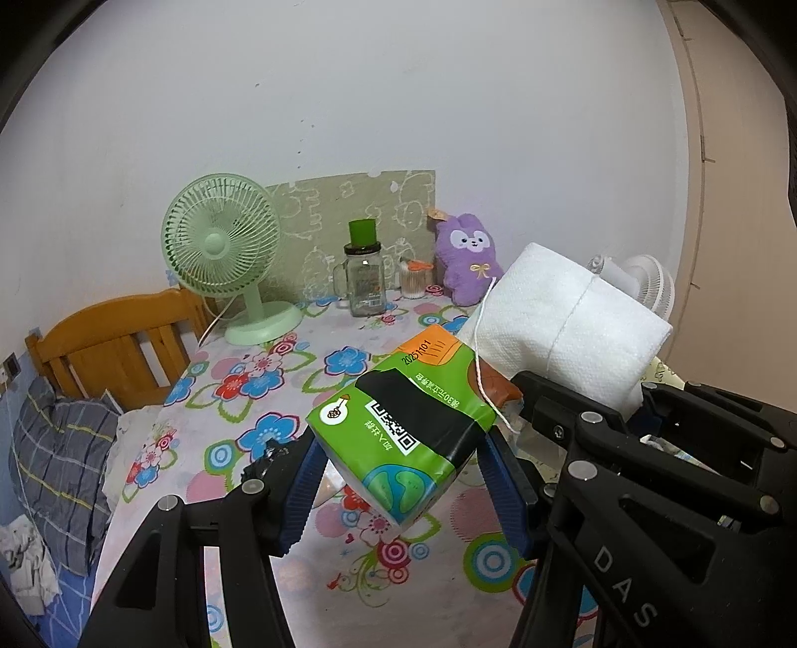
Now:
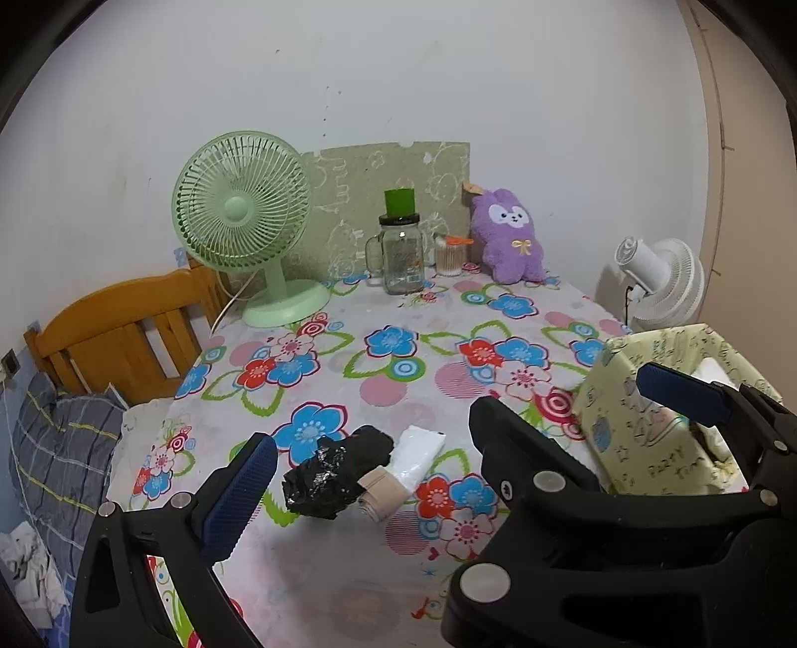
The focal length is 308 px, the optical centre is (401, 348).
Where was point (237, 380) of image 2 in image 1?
[216, 391]
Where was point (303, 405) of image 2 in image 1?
[266, 414]
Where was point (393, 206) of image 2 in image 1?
[356, 236]
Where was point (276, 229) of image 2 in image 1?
[250, 261]
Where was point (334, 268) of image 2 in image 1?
[308, 290]
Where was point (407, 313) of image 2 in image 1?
[366, 335]
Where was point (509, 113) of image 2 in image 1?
[475, 139]
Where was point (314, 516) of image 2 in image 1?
hidden
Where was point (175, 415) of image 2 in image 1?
[163, 420]
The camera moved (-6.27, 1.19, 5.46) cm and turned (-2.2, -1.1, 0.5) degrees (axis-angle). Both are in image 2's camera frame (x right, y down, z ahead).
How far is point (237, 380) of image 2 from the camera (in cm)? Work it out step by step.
In image 1: (216, 391)
Lens distortion: too large to triangulate
Depth ≈ 37.1 cm
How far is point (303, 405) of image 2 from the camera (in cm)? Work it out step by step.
In image 1: (266, 414)
Lens distortion: too large to triangulate
Depth ≈ 32.6 cm
